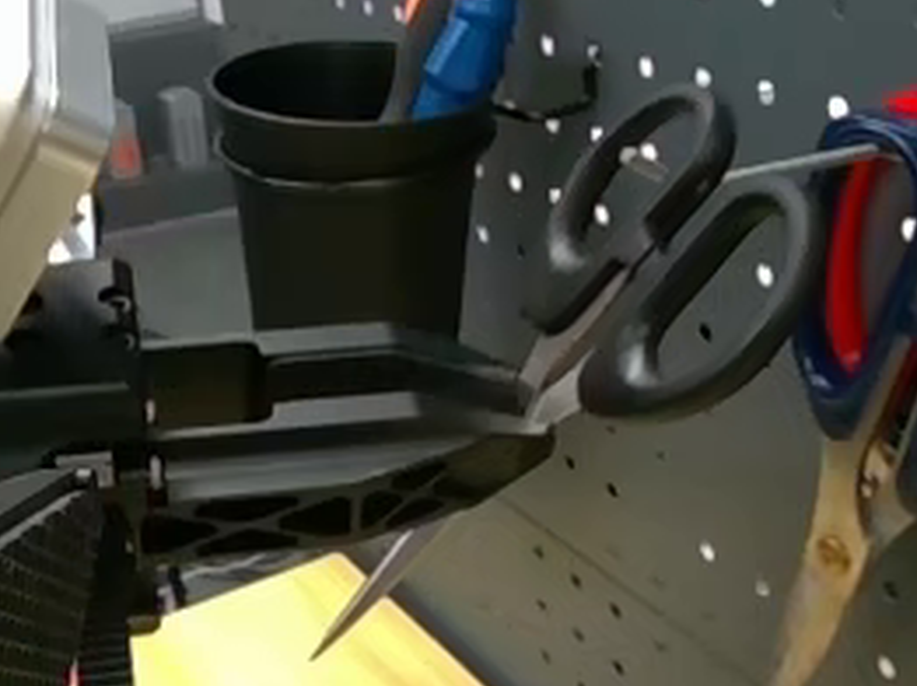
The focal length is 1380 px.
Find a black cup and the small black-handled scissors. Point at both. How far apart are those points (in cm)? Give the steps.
Black cup: pixel (351, 201), depth ≈ 36.2 cm
Small black-handled scissors: pixel (610, 295), depth ≈ 23.7 cm
Offset in the image plane ≈ 6.0 cm
Depth offset = 36.2 - 23.7 = 12.5 cm
Total distance = √(offset in the image plane² + depth offset²) = √(6.0² + 12.5²) = 13.9 cm
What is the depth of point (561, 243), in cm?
27.5
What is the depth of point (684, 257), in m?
0.229
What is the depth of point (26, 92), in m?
0.168
